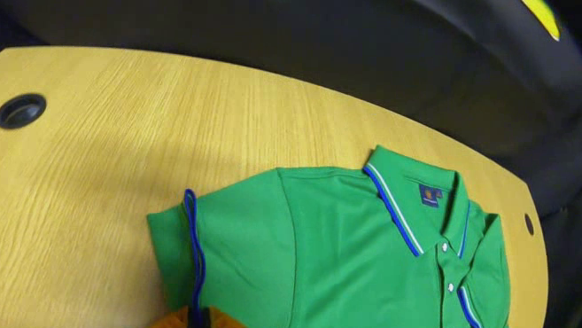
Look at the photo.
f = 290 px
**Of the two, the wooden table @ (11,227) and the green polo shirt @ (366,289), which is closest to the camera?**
the wooden table

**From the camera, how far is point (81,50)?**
approximately 25.2 cm

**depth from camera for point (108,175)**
approximately 16.5 cm

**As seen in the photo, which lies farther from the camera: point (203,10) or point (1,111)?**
point (203,10)

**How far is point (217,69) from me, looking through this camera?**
approximately 29.5 cm

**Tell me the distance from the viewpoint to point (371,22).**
approximately 27.5 cm

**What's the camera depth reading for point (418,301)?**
approximately 18.9 cm

